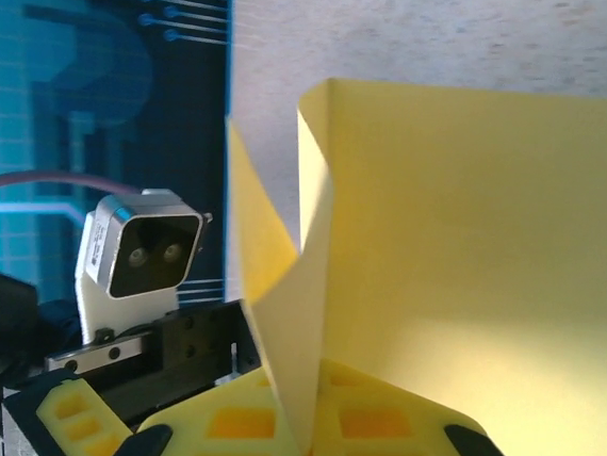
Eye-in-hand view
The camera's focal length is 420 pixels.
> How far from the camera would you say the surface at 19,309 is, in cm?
22.2 cm
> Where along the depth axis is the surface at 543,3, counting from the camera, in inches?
7.5 in
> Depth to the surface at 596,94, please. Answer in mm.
170 mm
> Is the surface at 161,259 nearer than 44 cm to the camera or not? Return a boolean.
True
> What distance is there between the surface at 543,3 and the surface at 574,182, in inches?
3.4 in
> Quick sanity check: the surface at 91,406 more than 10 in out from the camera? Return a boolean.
False
